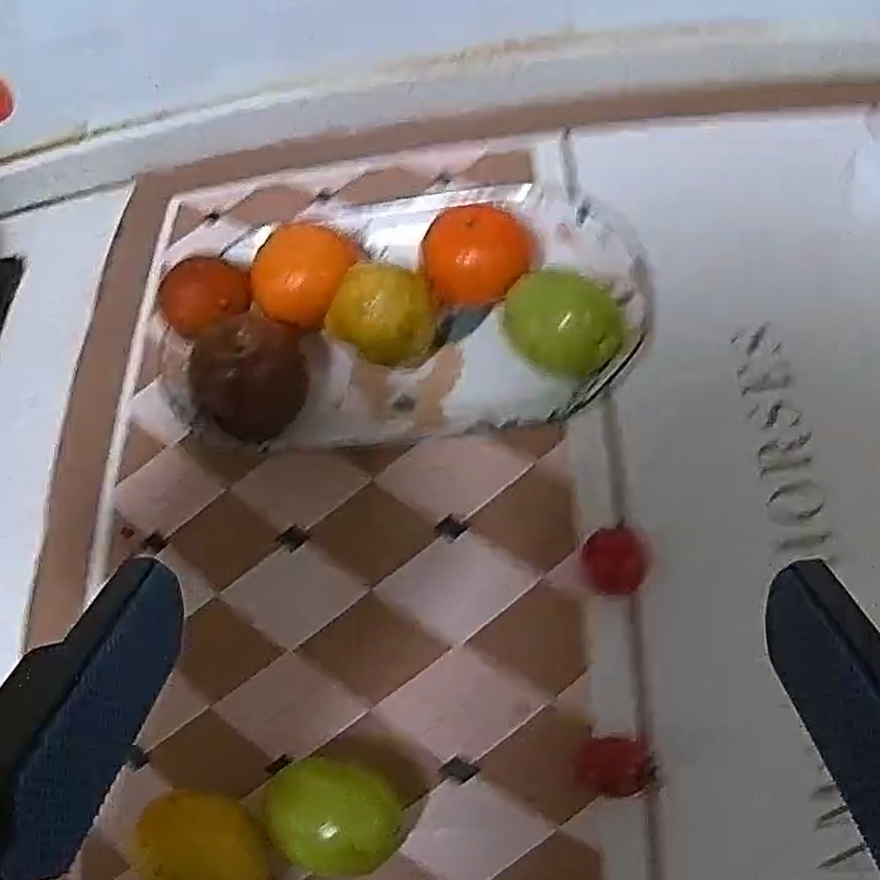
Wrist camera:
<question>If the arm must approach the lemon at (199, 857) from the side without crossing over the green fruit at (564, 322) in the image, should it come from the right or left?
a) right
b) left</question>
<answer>b)</answer>
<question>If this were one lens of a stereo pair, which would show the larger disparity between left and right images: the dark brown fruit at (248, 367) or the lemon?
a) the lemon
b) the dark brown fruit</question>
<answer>a)</answer>
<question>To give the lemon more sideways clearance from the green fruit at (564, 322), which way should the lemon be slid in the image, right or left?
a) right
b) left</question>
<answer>b)</answer>
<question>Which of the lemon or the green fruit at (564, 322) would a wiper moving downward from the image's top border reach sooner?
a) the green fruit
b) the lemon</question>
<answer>a)</answer>
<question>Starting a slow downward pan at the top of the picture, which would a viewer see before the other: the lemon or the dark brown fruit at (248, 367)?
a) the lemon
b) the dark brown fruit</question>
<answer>b)</answer>
